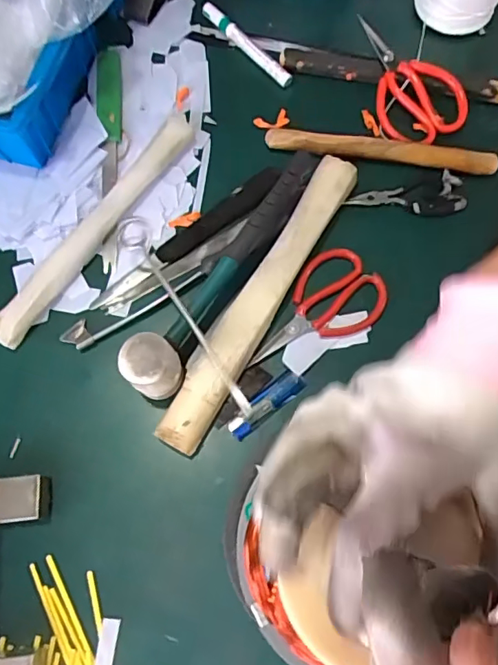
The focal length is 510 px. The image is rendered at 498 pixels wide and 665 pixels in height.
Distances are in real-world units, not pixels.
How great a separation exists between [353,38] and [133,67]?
10.68 inches

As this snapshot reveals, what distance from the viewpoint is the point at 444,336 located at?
0.25m

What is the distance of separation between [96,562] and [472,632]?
1.300 ft

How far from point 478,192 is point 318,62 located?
0.23 m

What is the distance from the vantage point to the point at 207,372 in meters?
0.47

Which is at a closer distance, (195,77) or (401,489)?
(401,489)

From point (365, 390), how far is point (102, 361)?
32.3 cm

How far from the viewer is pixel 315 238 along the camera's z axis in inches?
20.47

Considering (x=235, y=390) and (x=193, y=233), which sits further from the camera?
(x=193, y=233)

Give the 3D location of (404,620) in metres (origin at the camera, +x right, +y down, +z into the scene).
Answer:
(0.044, 0.081, 0.144)

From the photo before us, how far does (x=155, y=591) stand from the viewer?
447mm

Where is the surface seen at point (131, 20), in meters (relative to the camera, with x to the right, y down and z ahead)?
(-0.137, -0.362, 0.593)

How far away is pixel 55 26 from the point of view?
48.9 cm

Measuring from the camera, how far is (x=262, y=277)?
49.8 cm

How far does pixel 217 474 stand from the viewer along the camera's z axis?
0.48 m

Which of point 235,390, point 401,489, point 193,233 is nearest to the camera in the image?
point 401,489

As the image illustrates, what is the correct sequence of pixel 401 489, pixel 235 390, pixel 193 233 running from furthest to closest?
pixel 193 233
pixel 235 390
pixel 401 489

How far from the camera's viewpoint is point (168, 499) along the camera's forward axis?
474mm

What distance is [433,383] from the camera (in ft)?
0.76

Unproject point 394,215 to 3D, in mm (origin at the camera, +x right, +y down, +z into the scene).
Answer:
(155, -125, 546)

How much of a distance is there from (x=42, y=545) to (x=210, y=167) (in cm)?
40.8

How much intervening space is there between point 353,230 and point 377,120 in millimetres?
138

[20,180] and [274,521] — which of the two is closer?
[274,521]
